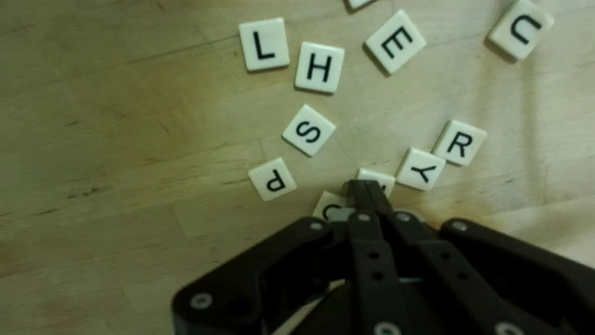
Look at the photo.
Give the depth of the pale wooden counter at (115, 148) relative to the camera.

About 16.6 cm.

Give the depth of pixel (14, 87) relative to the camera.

About 15.4 cm.

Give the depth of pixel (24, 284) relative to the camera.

About 20.3 cm.

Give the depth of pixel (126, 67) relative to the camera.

About 15.0 cm.

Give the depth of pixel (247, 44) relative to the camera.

About 14.2 cm.

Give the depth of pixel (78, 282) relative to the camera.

About 20.2 cm.

